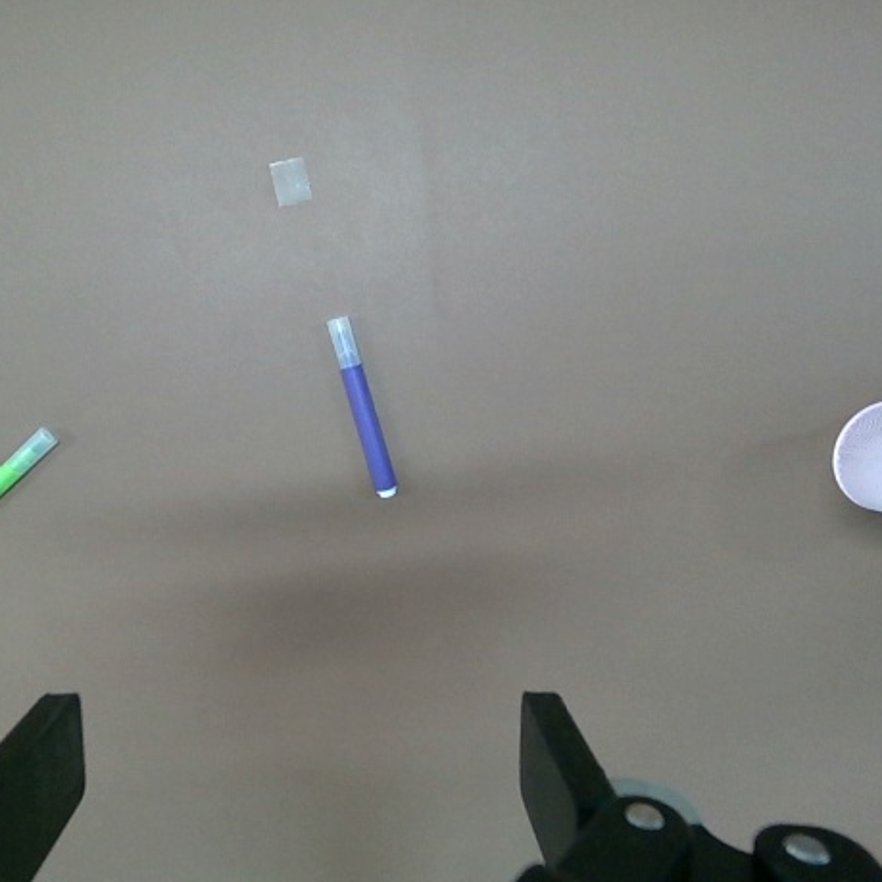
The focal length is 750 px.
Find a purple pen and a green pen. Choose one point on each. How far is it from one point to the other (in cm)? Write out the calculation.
Purple pen: at (341, 329), depth ≈ 52.1 cm
Green pen: at (43, 441), depth ≈ 53.5 cm
Difference across the image ≈ 22.8 cm
Depth difference = 53.5 − 52.1 = 1.4 cm
Distance = √(difference across the image² + depth difference²) = √(22.8² + 1.4²) = 22.8 cm
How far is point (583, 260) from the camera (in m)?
0.52
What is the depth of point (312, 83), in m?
0.51
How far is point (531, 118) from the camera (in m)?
0.51
